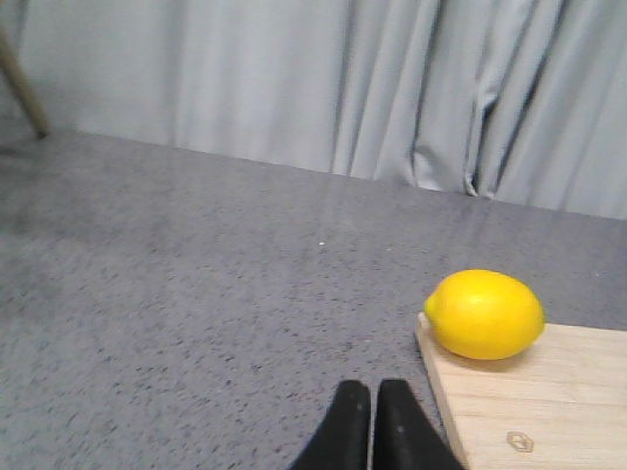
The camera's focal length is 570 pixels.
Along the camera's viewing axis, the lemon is 39.6 cm out.
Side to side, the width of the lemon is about 8.4 cm.
